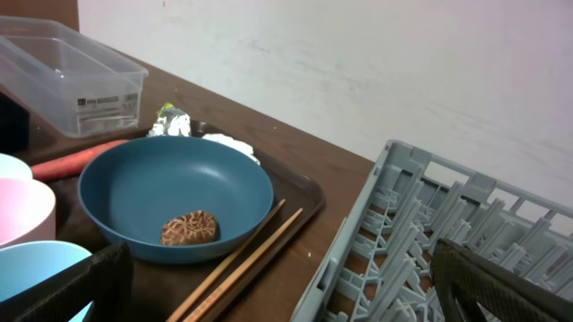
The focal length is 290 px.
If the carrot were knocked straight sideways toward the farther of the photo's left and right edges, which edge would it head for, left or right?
Right
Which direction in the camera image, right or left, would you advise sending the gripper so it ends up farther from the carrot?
Right
